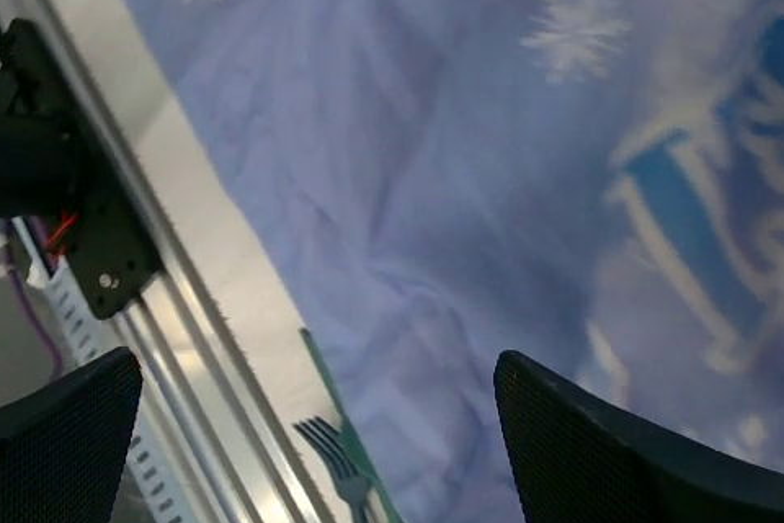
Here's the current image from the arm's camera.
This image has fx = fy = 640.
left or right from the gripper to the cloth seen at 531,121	right
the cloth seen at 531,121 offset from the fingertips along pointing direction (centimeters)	11.3
